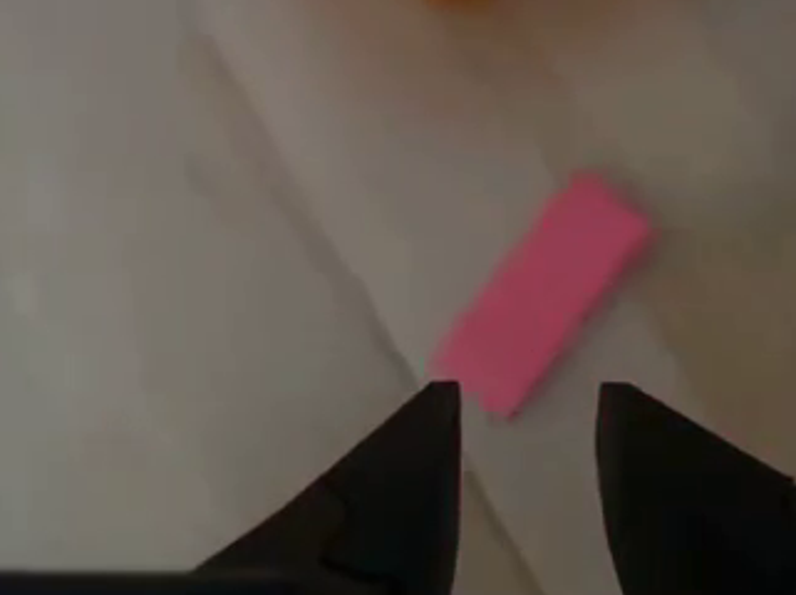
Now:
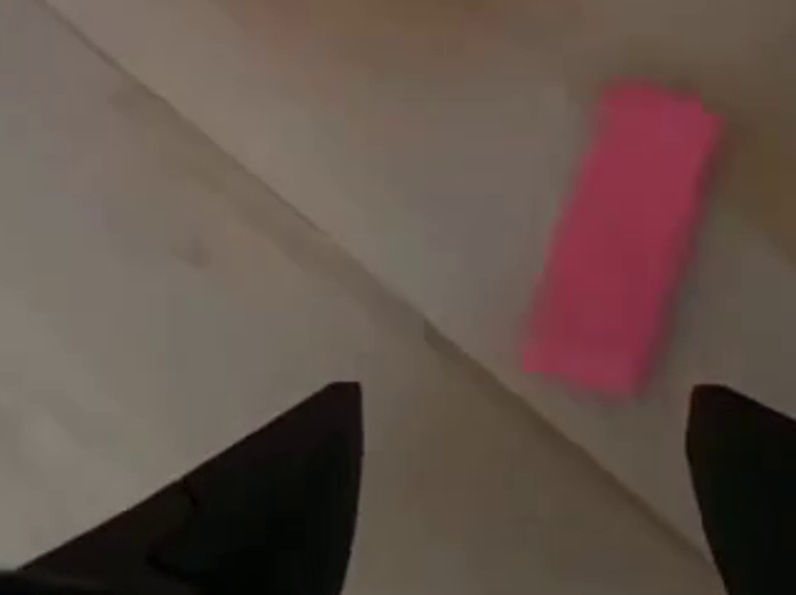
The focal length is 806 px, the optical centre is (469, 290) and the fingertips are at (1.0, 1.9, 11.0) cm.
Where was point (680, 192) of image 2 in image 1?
[601, 271]
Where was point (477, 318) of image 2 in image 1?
[414, 320]
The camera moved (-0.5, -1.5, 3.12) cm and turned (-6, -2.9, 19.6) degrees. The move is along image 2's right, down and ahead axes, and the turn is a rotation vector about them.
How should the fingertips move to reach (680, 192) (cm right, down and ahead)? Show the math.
Same point in image 1: (601, 271)
Lens distortion: small
With the camera's turn undone = (601, 271) rotated by (6, 2.9, -19.6) degrees = (615, 136)
Parallax in x = 615 − 680 = -65 px
Pixels from centre = 615 − 469 = 146 px
Depth = (focal length × move right − pixels from centre × move ahead) ÷ parallax = (806 × (-0.5) − 146 × 3.12) ÷ (-65) = (-403 − 455.52) ÷ (-65) = -858.52 ÷ (-65) = 13.2 cm
Right of the camera = (x − centre x) × depth ÷ focal length = (680 − 469) × 13.2 ÷ 806 = 3.5 cm
Down from the camera = (y − centre y) × depth ÷ focal length = (192 − 290) × 13.2 ÷ 806 = -1.6 cm
Offset = (right, down, depth) − fingertips = (3.5, -1.6, 13.2) − (1.0, 1.9, 11.0) = (2.5, -3.5, 2.2) cm
Is that point where the fingertips would close? no
